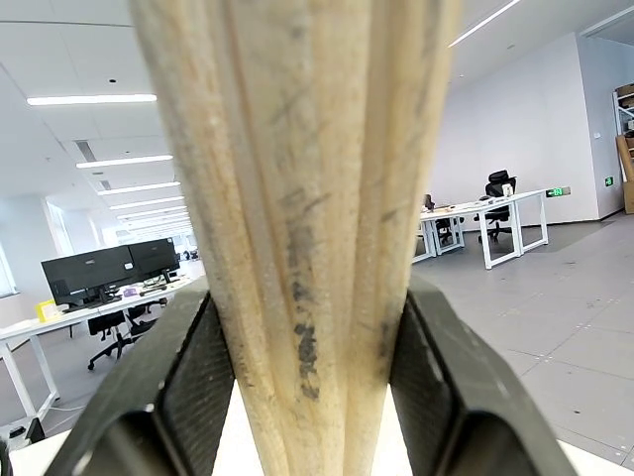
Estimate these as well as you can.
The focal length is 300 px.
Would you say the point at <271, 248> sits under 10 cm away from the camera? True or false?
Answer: True.
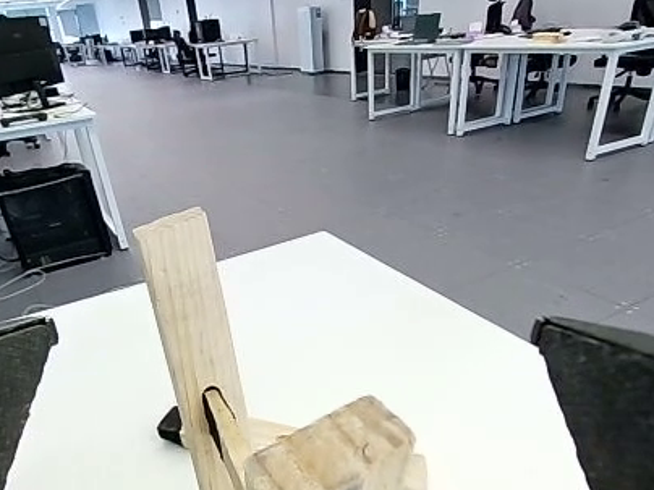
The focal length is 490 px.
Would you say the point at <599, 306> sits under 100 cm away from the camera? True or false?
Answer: False.
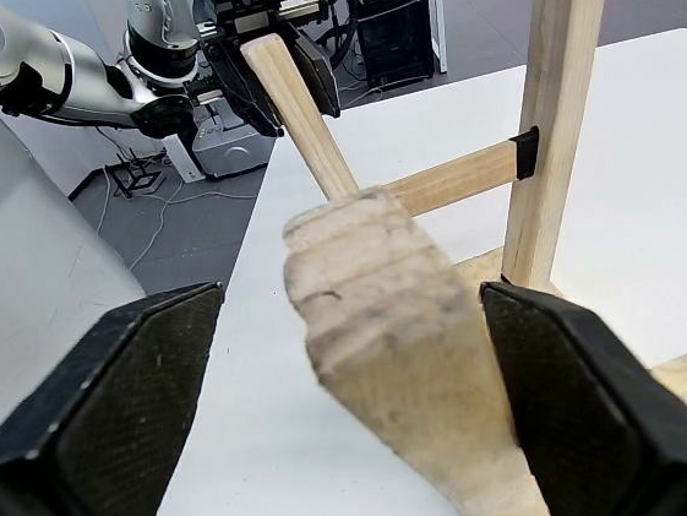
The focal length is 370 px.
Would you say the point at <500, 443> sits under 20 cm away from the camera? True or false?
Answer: True.
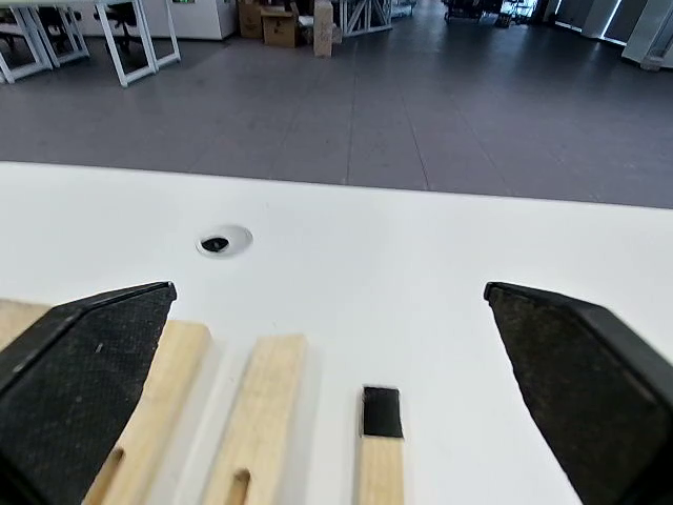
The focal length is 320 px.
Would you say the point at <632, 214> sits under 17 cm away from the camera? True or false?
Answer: False.
